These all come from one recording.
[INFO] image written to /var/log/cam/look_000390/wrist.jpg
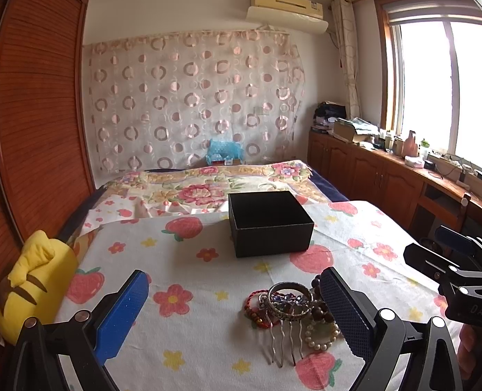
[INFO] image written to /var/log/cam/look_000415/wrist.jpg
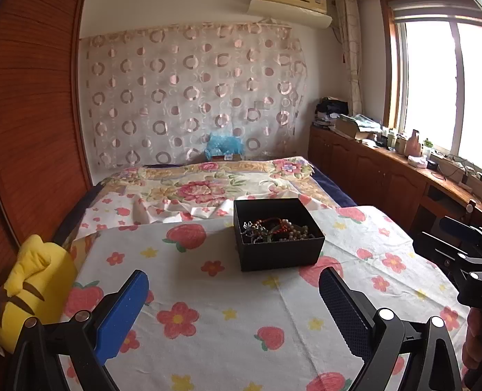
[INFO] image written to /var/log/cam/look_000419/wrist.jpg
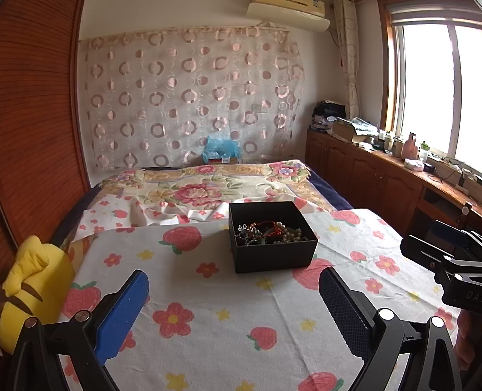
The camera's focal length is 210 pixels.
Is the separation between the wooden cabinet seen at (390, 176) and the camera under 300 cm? yep
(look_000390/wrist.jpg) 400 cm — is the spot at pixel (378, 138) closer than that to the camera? yep
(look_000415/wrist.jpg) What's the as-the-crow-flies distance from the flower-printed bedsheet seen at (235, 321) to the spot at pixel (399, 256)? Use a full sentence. A straight line from the flower-printed bedsheet seen at (235, 321) to the spot at pixel (399, 256) would be 35 cm long.
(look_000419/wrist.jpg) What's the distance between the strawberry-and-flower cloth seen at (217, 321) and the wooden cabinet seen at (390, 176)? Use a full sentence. The wooden cabinet seen at (390, 176) lies at a distance from the strawberry-and-flower cloth seen at (217, 321) of about 152 cm.
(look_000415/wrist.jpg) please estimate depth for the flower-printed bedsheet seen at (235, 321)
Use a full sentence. The image puts the flower-printed bedsheet seen at (235, 321) at a depth of 23 cm.
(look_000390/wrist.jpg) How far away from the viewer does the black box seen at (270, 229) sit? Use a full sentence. The camera is separated from the black box seen at (270, 229) by 32 cm.
